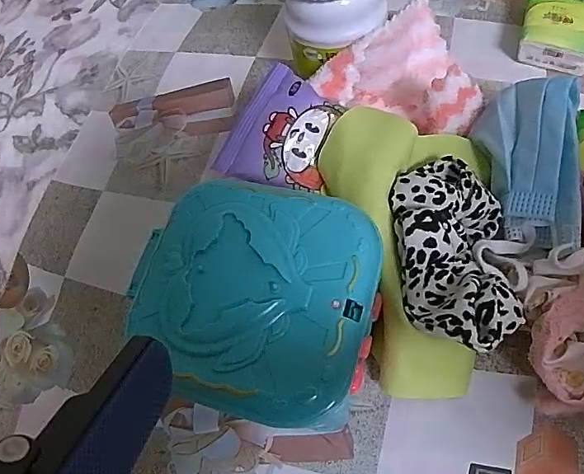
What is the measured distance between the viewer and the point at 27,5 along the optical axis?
1.571ft

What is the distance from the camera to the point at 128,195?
0.314m

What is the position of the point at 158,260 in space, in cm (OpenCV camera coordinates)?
(-4.9, 0.9, 18.3)

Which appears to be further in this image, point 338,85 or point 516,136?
point 338,85

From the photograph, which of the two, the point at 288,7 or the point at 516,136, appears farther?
the point at 288,7

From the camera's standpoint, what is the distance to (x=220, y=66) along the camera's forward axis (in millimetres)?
353

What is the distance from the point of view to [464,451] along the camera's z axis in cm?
20.9

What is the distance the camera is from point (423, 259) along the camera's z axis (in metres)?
0.198

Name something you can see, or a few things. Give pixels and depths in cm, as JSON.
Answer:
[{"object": "lime-green cloth", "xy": [384, 166], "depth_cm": 23.1}, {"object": "purple snack packet", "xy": [277, 133], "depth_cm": 24.4}, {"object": "blue face mask", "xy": [537, 150], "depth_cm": 21.8}, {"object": "pink-and-white wavy cloth", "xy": [409, 76], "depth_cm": 29.7}, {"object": "teal plastic toy case", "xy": [261, 290], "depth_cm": 16.7}, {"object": "pale pink cloth", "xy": [574, 331], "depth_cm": 19.0}]

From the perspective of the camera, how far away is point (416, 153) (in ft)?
0.835

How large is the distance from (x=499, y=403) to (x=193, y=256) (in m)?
0.153

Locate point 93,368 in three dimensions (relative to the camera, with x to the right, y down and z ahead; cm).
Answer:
(-11.4, 7.5, 26.5)

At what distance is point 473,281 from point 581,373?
0.066 meters

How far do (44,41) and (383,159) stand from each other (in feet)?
1.242

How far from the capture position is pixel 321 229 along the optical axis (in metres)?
0.175

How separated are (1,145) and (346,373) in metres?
0.355

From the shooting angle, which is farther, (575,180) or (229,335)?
(575,180)

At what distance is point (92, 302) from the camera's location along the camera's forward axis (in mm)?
284
